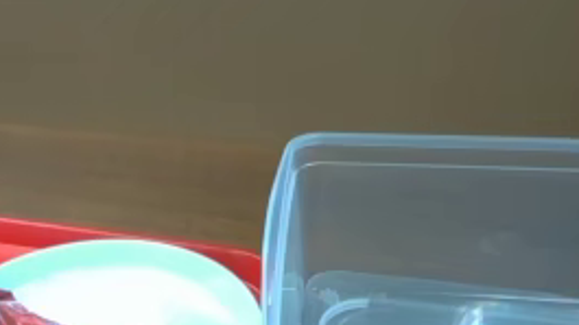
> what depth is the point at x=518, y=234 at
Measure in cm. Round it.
The point at x=518, y=234 sits about 40 cm away.
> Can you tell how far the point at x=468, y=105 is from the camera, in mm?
Maybe 594 mm.
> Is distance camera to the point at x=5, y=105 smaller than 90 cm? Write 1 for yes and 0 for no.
1
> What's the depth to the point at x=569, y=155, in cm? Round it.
Maybe 38 cm.
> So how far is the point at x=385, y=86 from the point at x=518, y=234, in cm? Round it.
I'd say 23 cm.
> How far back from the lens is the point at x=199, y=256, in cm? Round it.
About 42 cm from the camera.
